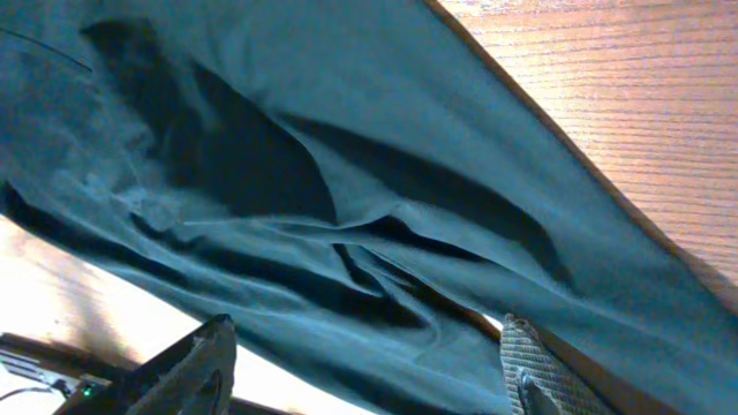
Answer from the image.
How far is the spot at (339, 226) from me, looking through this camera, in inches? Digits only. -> 9
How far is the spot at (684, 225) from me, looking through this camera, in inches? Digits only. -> 8
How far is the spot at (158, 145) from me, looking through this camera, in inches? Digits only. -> 10
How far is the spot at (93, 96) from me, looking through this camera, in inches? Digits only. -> 10
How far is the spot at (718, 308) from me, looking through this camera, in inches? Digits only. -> 8
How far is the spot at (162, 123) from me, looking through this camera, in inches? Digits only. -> 10
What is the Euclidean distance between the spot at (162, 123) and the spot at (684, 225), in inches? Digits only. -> 12
